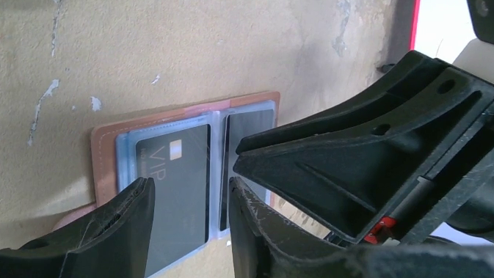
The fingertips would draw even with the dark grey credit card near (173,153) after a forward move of 3.1 cm.
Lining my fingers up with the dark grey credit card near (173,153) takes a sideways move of 1.2 cm left.
